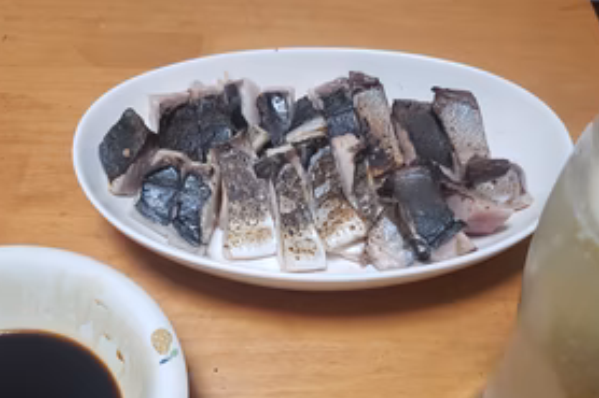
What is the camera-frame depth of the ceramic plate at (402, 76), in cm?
35.1
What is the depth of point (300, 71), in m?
0.333
